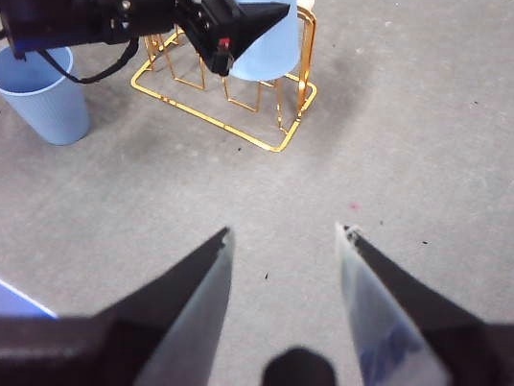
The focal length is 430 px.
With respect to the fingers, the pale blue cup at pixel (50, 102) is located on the left.
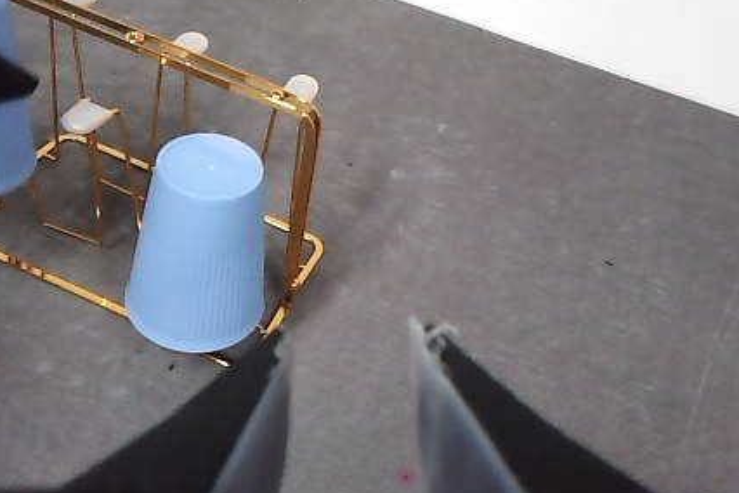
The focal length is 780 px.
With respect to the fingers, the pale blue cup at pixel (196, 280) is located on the left.
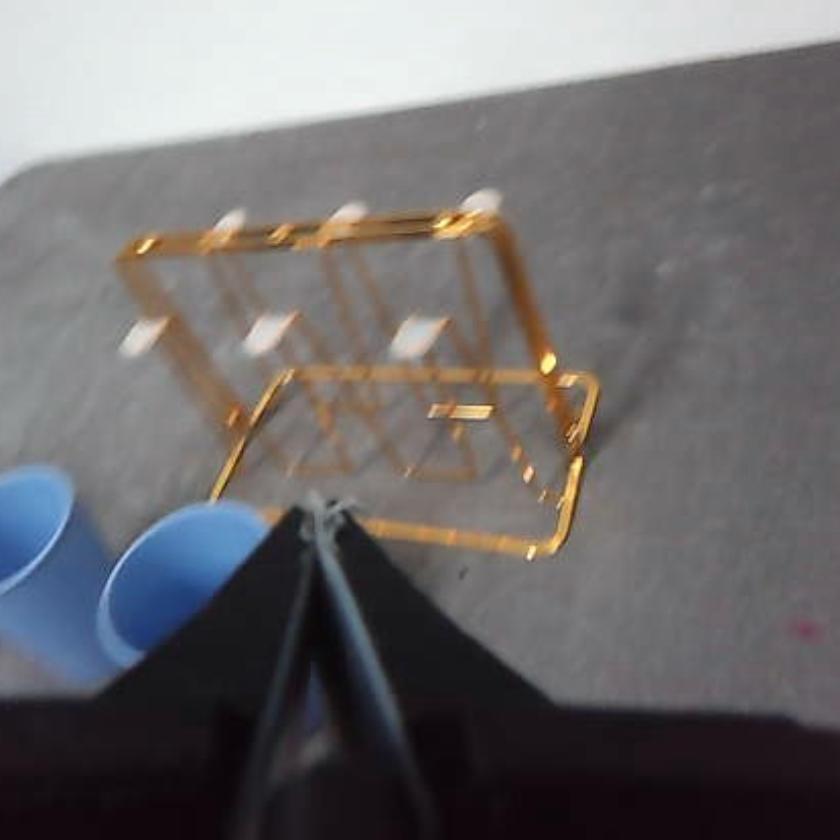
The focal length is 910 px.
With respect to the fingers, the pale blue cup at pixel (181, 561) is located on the left.
